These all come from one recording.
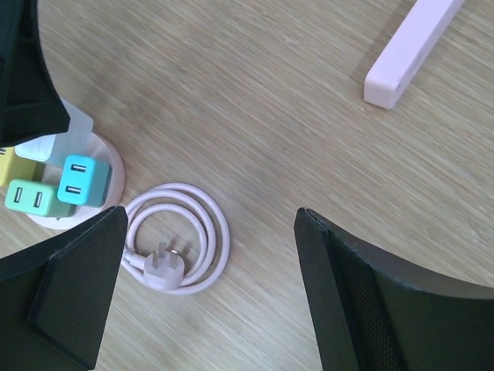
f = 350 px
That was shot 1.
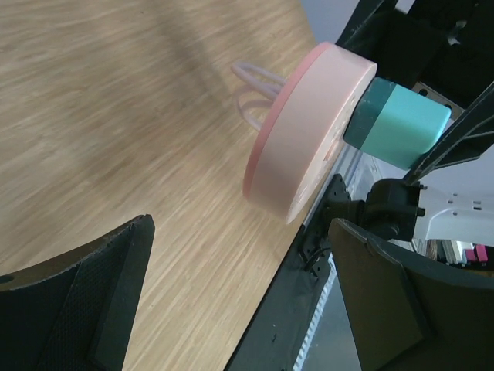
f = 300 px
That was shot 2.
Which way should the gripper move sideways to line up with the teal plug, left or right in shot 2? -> right
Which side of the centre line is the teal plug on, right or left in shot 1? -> left
